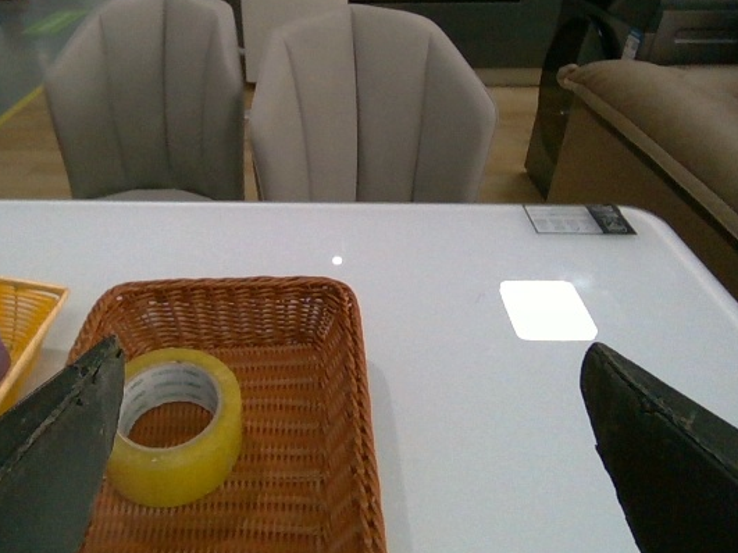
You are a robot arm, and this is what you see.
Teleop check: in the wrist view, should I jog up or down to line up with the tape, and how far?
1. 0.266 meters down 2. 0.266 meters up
1.
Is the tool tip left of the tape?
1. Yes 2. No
2.
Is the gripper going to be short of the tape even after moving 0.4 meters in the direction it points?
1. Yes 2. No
2.
